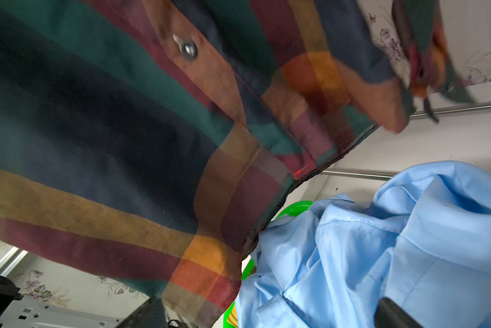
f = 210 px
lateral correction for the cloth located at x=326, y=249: right
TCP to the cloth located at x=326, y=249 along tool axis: 10.0 centimeters
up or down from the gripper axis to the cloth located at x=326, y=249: down
